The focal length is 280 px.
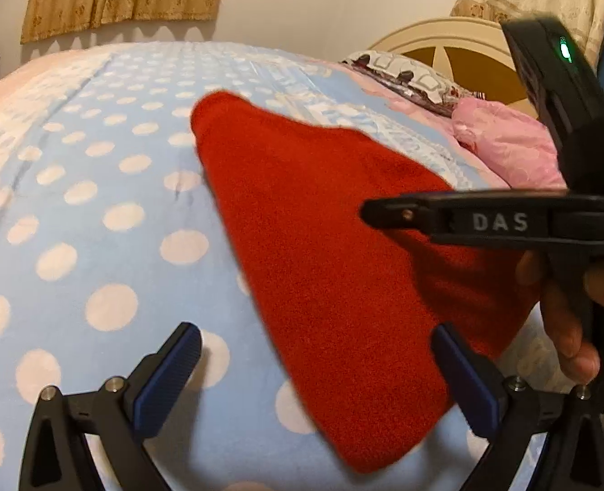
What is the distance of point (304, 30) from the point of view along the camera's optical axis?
166.9 centimetres

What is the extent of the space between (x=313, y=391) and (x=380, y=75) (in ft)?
3.99

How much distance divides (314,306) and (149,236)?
4.57 inches

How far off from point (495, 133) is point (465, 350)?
663mm

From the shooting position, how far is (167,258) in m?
0.15

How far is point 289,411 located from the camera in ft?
0.35

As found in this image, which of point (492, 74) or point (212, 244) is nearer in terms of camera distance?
point (212, 244)

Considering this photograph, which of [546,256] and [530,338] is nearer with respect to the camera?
[546,256]

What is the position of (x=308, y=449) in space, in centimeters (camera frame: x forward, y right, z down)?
(9.6, 0.2, 8.9)

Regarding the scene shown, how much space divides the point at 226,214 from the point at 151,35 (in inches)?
82.45

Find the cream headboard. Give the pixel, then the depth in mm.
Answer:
(453, 42), 910 mm

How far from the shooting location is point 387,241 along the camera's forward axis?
0.500 ft

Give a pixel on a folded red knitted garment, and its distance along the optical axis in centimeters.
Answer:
(322, 254), 13.8 centimeters

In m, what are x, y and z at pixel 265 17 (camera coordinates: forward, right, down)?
(1.501, -0.294, -1.675)

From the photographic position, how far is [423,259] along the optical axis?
0.480ft

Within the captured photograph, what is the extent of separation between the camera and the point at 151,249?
0.502 feet

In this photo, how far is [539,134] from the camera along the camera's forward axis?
0.46 meters

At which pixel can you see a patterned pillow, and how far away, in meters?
(403, 74), 0.883 meters

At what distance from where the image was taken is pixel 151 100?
30.6cm

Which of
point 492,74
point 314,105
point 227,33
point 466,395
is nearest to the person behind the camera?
point 466,395
